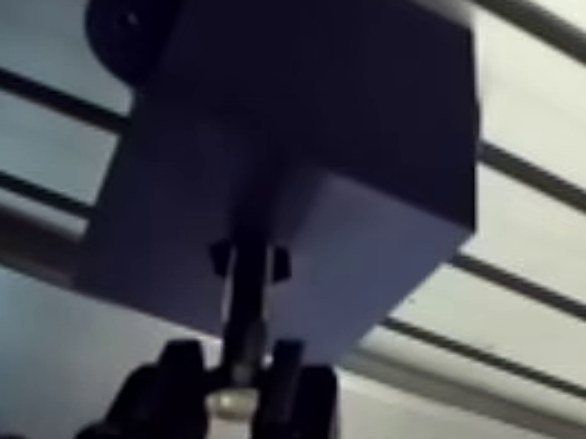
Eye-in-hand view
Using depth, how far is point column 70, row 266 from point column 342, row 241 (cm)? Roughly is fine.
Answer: 17 cm.
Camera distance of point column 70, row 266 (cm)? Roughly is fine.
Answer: 32 cm.
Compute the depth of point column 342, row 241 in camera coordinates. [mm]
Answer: 187 mm.
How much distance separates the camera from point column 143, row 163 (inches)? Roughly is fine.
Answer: 7 in.
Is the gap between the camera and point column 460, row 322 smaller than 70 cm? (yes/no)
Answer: Yes.
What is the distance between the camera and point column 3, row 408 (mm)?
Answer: 422 mm.
